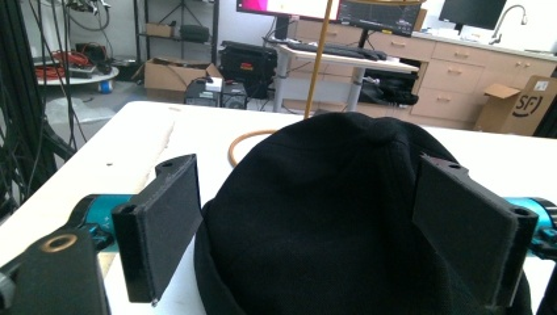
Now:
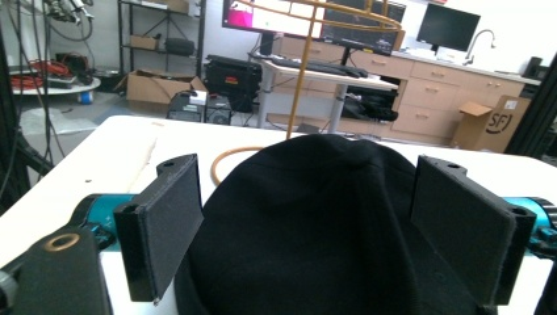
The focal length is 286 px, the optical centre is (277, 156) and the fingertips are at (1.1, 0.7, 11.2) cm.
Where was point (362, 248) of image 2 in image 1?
[386, 227]
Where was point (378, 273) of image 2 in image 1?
[403, 253]
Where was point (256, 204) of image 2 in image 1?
[275, 183]
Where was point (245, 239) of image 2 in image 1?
[264, 219]
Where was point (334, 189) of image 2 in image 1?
[356, 168]
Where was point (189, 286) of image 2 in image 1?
[209, 264]
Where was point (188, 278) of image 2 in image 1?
[208, 256]
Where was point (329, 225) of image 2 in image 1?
[350, 204]
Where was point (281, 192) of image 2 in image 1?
[301, 171]
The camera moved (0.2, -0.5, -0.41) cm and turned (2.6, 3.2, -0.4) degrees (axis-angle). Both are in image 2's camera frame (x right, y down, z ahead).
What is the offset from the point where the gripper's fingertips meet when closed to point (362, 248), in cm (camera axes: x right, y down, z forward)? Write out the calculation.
Match in image 1: (386, 227)
Lens distortion: small
Corrected for the turn = (386, 227) rotated by (-2.6, -3.2, 0.4) degrees = (369, 240)
Disparity in y = 240 - 248 = -8 px, too small to triangulate
Depth by eye ≈ 13.8 cm
Right of the camera = (x - centre x) · depth / focal length = (362 - 277) · 13.8 / 286 = 4.1 cm
Down from the camera = (y - centre y) · depth / focal length = (248 - 156) · 13.8 / 286 = 4.4 cm
From the fingertips = (right, down, depth) - fingertips = (4.1, 4.4, 13.8) - (1.1, 0.7, 11.2) = (3.0, 3.7, 2.6) cm
Between the fingers? no
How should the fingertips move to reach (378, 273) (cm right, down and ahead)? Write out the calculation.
Match in image 1: (403, 253)
Lens distortion: small
Corrected for the turn = (403, 253) rotated by (-2.6, -3.2, 0.4) degrees = (386, 266)
Disparity in x = 386 - 378 = 8 px, too small to triangulate
Depth by eye ≈ 12.6 cm
Right of the camera = (x - centre x) · depth / focal length = (378 - 277) · 12.6 / 286 = 4.4 cm
Down from the camera = (y - centre y) · depth / focal length = (273 - 156) · 12.6 / 286 = 5.2 cm
From the fingertips = (right, down, depth) - fingertips = (4.4, 5.2, 12.6) - (1.1, 0.7, 11.2) = (3.3, 4.5, 1.4) cm
Between the fingers? no
